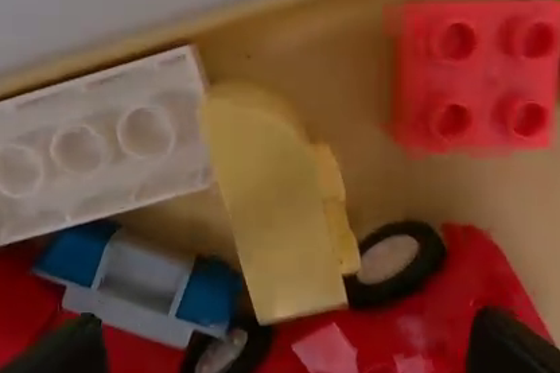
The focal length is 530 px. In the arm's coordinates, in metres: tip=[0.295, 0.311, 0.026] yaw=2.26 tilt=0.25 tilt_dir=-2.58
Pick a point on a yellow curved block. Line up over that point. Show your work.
Yellow curved block: pixel (271, 205)
Spot straight below the gripper: (285, 292)
Offset right in the picture ≈ -0.003 m
Offset up in the picture ≈ 0.020 m
Picture right, in the arm's axes = (cos(yaw), sin(yaw)) = (cos(2.26), sin(2.26)) = (-0.636, 0.772)
Picture up, in the arm's axes = (-sin(yaw), cos(yaw)) = (-0.772, -0.636)
Move = offset right × picture right + offset up × picture up = -0.003 × (-0.636, 0.772) + 0.020 × (-0.772, -0.636) = (-0.014, -0.015) m
Goal = tip + move = (0.295, 0.311) + (-0.014, -0.015) = (0.281, 0.296) m
Length of the move = √((-0.014)² + (-0.015)²) = 0.021 m
Lined up before moving (within 0.02 m)? 0.021 ≥ 0.02, so no
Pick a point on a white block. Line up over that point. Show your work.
White block: pixel (72, 146)
Spot straight below the gripper: (285, 292)
Offset right in the picture ≈ -0.050 m
Offset up in the picture ≈ 0.029 m
Picture right, in the arm's axes = (cos(yaw), sin(yaw)) = (cos(2.26), sin(2.26)) = (-0.636, 0.772)
Picture up, in the arm's axes = (-sin(yaw), cos(yaw)) = (-0.772, -0.636)
Move = offset right × picture right + offset up × picture up = -0.050 × (-0.636, 0.772) + 0.029 × (-0.772, -0.636) = (0.009, -0.057) m
Goal = tip + move = (0.295, 0.311) + (0.009, -0.057) = (0.304, 0.254) m
Length of the move = √(0.009² + (-0.057)²) = 0.058 m
Lined up before moving (within 0.02 m)? 0.058 ≥ 0.02, so no
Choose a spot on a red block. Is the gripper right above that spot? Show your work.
Red block: pixel (479, 74)
Spot straight below the gripper: (285, 292)
Offset right in the picture ≈ 0.043 m
Offset up in the picture ≈ 0.045 m
Picture right, in the arm's axes = (cos(yaw), sin(yaw)) = (cos(2.26), sin(2.26)) = (-0.636, 0.772)
Picture up, in the arm's axes = (-sin(yaw), cos(yaw)) = (-0.772, -0.636)
Move = offset right × picture right + offset up × picture up = 0.043 × (-0.636, 0.772) + 0.045 × (-0.772, -0.636) = (-0.062, 0.005) m
Goal = tip + move = (0.295, 0.311) + (-0.062, 0.005) = (0.233, 0.316) m
Length of the move = √((-0.062)² + 0.005²) = 0.062 m
Lined up (within 0.02 m)? 0.062 ≥ 0.02, so no
